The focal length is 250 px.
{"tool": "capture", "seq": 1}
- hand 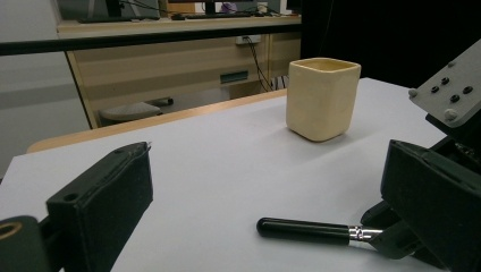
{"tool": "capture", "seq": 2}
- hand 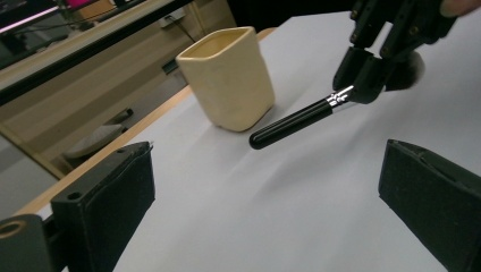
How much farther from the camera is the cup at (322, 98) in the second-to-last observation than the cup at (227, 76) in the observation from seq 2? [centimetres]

6.4 centimetres

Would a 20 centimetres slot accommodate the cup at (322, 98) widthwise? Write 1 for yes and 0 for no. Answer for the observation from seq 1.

1

